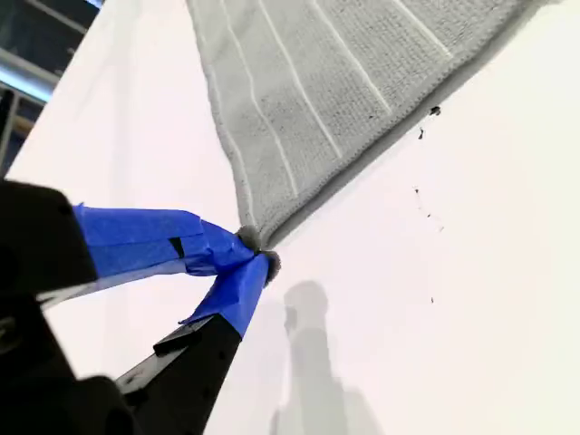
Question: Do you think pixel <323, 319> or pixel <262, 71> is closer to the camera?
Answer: Pixel <323, 319> is the nearer one.

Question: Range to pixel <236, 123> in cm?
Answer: I'd say 22.2 cm.

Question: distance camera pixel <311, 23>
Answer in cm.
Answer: 20.3 cm, roughly.

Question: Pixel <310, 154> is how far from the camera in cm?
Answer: Looks like 17.4 cm.

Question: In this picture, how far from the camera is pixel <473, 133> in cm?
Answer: 12.6 cm from the camera.

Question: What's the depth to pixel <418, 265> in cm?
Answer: Roughly 12.6 cm from the viewpoint.

